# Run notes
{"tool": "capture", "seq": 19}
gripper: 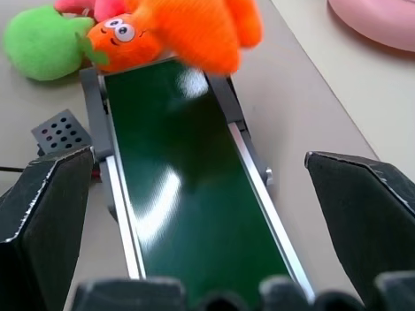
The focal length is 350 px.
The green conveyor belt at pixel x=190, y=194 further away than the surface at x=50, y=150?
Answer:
nope
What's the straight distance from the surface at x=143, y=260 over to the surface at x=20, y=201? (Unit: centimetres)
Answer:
15.1
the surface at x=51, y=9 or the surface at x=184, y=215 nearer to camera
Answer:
surface at x=184, y=215
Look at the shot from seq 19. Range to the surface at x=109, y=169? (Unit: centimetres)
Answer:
23.6
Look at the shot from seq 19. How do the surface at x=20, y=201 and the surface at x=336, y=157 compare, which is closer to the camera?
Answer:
surface at x=20, y=201
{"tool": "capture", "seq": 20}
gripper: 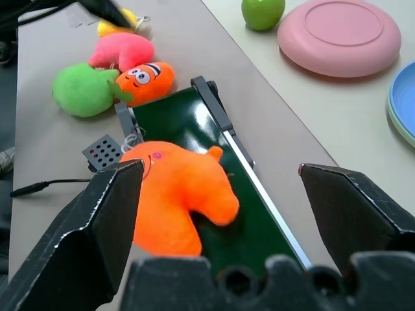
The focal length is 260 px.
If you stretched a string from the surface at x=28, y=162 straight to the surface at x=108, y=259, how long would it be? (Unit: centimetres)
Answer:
34.9
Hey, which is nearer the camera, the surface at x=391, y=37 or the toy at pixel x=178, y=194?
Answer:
toy at pixel x=178, y=194
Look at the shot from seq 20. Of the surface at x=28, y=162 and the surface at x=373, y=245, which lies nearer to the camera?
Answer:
surface at x=373, y=245
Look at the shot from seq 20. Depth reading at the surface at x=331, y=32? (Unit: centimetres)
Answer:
37.4
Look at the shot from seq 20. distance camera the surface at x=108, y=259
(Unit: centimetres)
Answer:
6.5
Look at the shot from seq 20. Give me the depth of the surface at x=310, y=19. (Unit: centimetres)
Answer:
39.8
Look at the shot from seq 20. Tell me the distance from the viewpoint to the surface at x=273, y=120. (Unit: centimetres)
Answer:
34.7
